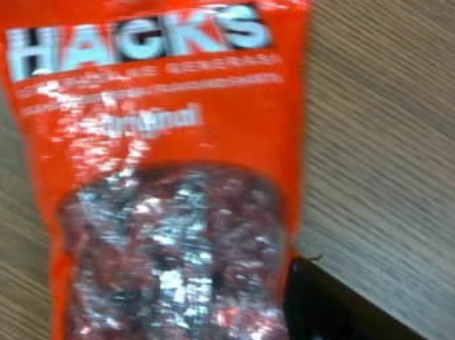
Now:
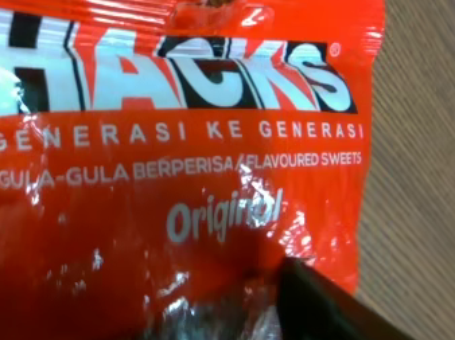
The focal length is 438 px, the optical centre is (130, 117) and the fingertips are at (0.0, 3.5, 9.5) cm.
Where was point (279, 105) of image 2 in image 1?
[187, 52]
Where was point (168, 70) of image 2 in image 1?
[110, 43]
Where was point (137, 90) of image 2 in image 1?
[88, 57]
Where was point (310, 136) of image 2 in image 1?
[216, 67]
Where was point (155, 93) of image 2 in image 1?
[99, 57]
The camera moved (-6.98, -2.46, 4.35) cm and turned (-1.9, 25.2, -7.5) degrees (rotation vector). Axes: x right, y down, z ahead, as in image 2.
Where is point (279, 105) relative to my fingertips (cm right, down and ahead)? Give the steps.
Match in image 1: (187, 52)
Lens distortion: small
Without the rotation = (187, 52) rotated by (1.9, -25.2, 7.5) degrees = (-1, 29)
Shift in x = -1 - 279 = -280 px
Pixels from centre = -1 - 130 = -131 px
Depth = (focal length * move right - pixels from centre * move ahead) / shift = (438 * (-6.98) - (-131) * 4.35) / (-280) = (-3057.24 - (-569.85)) / (-280) = -2487.39 / (-280) = 8.9 cm
Right of the camera = (x - centre x) * depth / focal length = (279 - 130) * 8.9 / 438 = 3.0 cm
Down from the camera = (y - centre y) * depth / focal length = (105 - 117) * 8.9 / 438 = -0.2 cm
Offset = (right, down, depth) - fingertips = (3.0, -0.2, 8.9) - (0.0, 3.5, 9.5) = (3.0, -3.7, -0.6) cm
Would the fingertips close on that exact spot? no
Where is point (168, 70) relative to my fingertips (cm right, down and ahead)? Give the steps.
Match in image 1: (110, 43)
Lens distortion: small
Without the rotation = (110, 43) rotated by (1.9, -25.2, 7.5) degrees = (-88, 2)
Shift in x = -88 - 168 = -256 px
Pixels from centre = -88 - 130 = -218 px
Depth = (focal length * move right - pixels from centre * move ahead) / shift = (438 * (-6.98) - (-218) * 4.35) / (-256) = (-3057.24 - (-948.3)) / (-256) = -2108.94 / (-256) = 8.2 cm
Right of the camera = (x - centre x) * depth / focal length = (168 - 130) * 8.2 / 438 = 0.7 cm
Down from the camera = (y - centre y) * depth / focal length = (70 - 117) * 8.2 / 438 = -0.9 cm
Offset = (right, down, depth) - fingertips = (0.7, -0.9, 8.2) - (0.0, 3.5, 9.5) = (0.7, -4.4, -1.3) cm
Would the fingertips close on that exact spot? no
